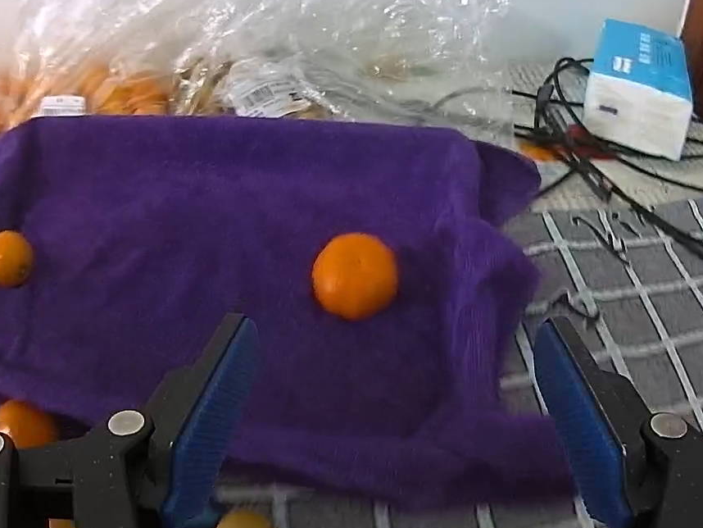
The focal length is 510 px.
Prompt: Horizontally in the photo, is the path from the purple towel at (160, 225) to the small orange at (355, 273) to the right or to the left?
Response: Right.

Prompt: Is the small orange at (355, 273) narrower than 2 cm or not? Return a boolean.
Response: False

